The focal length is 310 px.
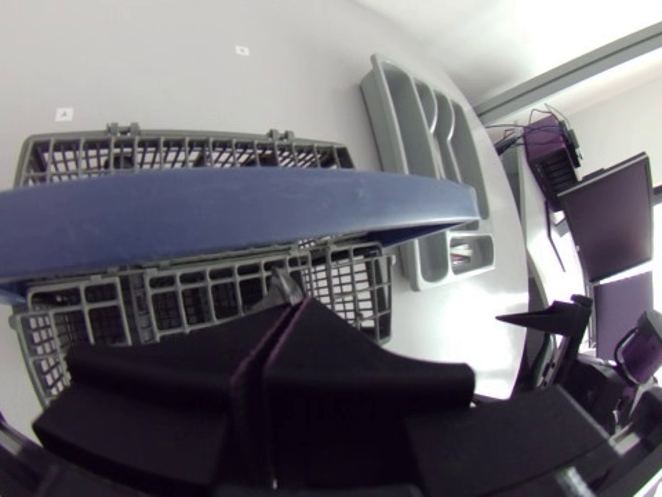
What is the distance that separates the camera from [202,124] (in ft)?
0.923

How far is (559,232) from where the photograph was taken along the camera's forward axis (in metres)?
1.211

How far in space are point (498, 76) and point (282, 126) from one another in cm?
109.1

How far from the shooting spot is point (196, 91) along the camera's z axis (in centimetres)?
28.2

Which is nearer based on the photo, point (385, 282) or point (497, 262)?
point (385, 282)

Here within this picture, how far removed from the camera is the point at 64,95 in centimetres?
18.8

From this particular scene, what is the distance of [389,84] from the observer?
0.475m

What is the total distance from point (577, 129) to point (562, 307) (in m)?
2.072

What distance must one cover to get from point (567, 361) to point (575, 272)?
1.786 meters

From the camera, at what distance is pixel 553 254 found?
111.1 cm

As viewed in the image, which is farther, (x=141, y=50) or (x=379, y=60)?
(x=379, y=60)

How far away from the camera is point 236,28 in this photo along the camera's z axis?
1.083 feet

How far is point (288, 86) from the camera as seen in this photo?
365 millimetres

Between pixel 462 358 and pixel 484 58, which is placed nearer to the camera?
pixel 462 358

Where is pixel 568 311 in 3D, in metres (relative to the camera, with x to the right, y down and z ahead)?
(0.223, 0.063, 0.227)

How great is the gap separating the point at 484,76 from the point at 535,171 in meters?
0.463

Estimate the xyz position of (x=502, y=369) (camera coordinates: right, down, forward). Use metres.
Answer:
(0.387, 0.277, 0.593)
